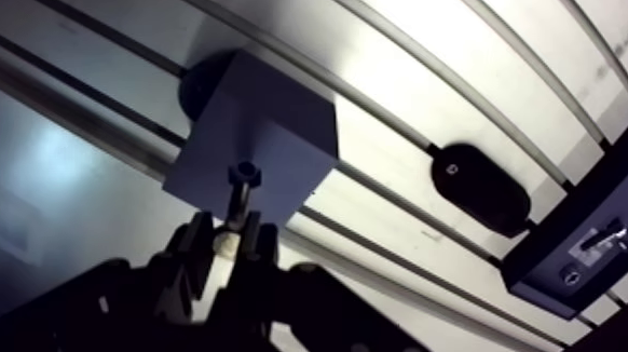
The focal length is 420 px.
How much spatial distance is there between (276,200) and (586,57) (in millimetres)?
242

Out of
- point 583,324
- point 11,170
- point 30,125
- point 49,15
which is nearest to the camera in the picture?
point 49,15

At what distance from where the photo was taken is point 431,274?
1.240 ft

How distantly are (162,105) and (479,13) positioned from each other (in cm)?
22.5

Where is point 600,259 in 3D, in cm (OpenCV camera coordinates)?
(30.1, 8.5, 35.1)

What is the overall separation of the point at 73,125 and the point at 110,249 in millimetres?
125

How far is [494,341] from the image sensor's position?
0.418m

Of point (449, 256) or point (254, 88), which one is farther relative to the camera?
point (449, 256)

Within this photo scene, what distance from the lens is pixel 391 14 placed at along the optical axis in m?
0.239

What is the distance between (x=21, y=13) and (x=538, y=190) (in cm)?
43.2

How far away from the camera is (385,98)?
0.890 ft

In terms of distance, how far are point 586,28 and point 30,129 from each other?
1.407 feet

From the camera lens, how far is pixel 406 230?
336 millimetres

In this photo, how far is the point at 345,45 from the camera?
25.2 cm

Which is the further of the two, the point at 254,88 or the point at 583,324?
the point at 583,324

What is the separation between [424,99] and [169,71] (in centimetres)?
17.4

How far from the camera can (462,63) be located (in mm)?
255

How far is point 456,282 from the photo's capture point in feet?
1.224

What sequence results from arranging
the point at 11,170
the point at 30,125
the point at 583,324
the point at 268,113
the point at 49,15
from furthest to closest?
the point at 583,324 > the point at 11,170 > the point at 30,125 > the point at 49,15 > the point at 268,113

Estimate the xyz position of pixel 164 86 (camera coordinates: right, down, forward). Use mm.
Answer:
(-103, -62, 268)

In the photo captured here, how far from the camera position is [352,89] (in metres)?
0.277

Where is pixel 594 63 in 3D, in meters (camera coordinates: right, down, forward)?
(0.207, -0.084, 0.246)
